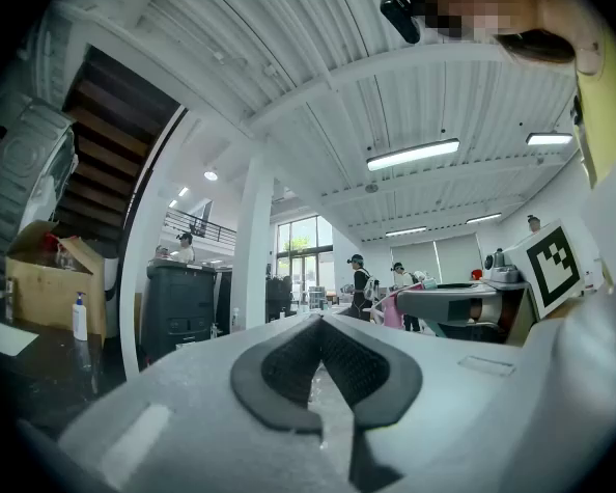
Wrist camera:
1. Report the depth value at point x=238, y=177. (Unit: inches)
approx. 224.1in
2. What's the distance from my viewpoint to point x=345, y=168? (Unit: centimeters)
approx. 223.1cm
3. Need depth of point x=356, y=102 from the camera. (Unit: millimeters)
approx. 1208mm
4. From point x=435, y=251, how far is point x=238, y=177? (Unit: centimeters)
approx. 804.1cm
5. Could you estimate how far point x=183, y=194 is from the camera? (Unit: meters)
approx. 5.273m
